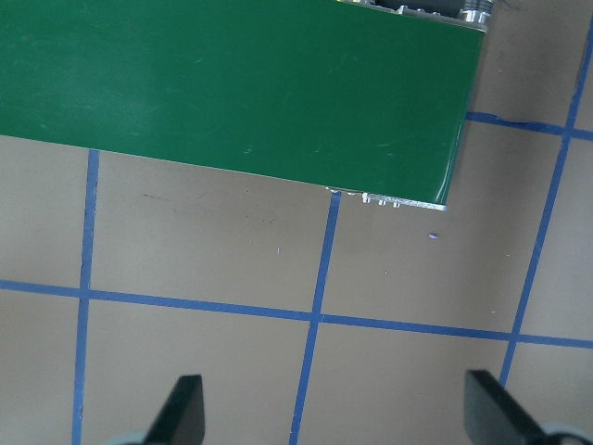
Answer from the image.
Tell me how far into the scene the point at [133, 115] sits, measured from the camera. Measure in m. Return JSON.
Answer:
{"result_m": 0.347}
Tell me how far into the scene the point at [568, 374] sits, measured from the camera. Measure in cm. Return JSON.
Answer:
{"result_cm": 52.0}
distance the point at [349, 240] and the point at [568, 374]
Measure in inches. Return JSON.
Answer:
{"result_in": 12.8}
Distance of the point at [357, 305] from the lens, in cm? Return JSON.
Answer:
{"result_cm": 47.5}
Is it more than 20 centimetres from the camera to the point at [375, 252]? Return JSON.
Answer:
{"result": true}
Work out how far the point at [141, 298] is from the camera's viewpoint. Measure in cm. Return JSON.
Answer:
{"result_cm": 45.0}
